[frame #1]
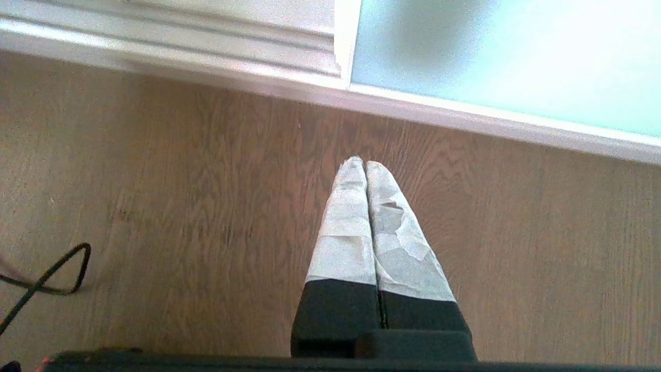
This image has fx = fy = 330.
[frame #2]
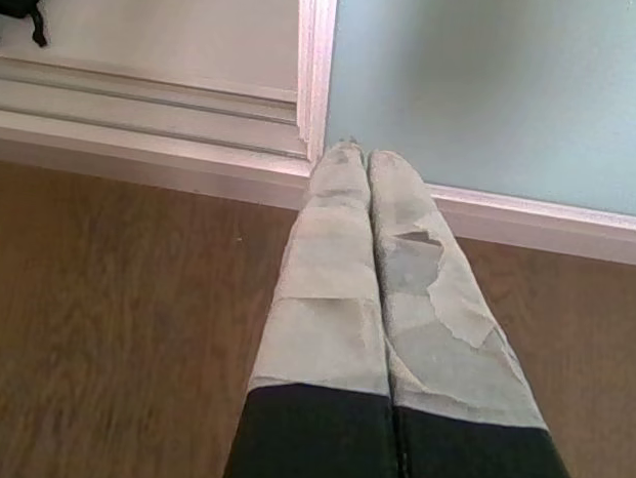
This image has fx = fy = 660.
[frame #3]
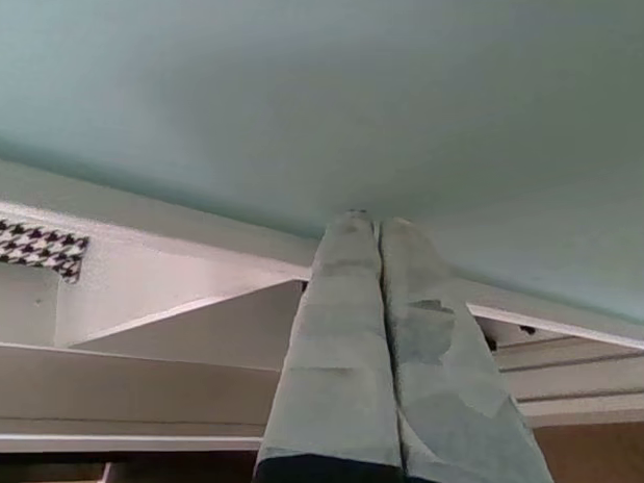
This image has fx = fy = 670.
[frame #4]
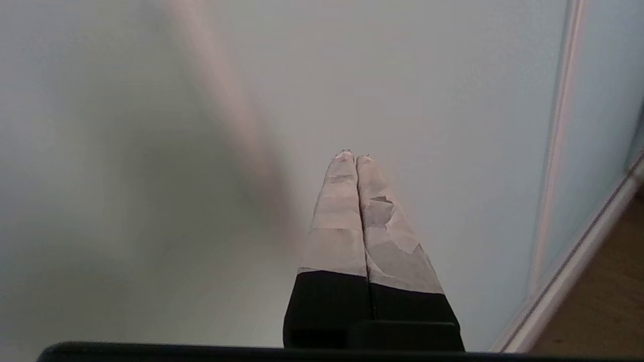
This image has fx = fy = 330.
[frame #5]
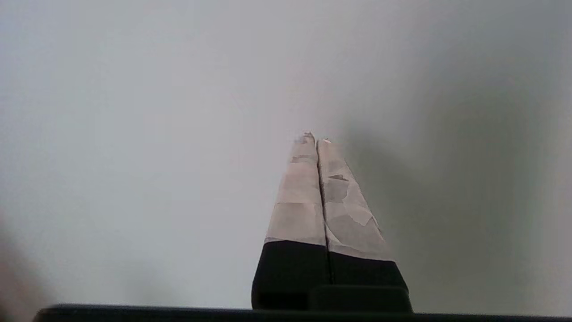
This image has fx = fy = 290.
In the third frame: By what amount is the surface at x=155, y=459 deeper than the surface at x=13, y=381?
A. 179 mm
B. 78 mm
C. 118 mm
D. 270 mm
D
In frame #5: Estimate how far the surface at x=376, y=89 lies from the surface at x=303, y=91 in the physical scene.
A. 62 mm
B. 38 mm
A
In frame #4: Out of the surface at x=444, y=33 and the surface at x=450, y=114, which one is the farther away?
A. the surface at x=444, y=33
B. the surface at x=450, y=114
B
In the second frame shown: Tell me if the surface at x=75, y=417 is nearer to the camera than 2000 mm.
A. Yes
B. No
A
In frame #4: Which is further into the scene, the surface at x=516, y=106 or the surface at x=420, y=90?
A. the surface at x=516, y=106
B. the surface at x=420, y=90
A
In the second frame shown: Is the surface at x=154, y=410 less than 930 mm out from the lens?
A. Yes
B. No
A
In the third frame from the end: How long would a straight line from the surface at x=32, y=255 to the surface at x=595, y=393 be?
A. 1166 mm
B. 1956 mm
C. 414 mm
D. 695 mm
D
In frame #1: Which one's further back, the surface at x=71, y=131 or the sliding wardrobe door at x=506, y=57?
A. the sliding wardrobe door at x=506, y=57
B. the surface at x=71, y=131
B
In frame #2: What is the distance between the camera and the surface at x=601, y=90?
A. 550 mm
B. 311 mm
A
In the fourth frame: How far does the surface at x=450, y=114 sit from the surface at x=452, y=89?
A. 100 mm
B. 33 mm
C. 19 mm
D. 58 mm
B
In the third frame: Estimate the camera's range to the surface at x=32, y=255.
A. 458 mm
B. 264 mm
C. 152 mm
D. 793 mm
D
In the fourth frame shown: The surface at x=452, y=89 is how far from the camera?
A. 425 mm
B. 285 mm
A
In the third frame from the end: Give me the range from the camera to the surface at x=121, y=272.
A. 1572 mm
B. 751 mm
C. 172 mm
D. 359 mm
B
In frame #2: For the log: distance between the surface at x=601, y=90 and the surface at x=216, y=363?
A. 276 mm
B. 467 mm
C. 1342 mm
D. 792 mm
B
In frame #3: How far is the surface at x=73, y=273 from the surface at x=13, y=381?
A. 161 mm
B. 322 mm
A
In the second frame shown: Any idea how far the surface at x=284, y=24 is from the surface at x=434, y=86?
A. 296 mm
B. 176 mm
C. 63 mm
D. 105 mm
A
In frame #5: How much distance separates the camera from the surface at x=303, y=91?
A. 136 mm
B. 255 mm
B
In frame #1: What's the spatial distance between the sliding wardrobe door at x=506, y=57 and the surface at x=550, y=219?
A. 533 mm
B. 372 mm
B
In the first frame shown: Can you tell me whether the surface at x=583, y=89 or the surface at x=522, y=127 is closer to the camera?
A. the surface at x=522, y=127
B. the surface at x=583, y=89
B
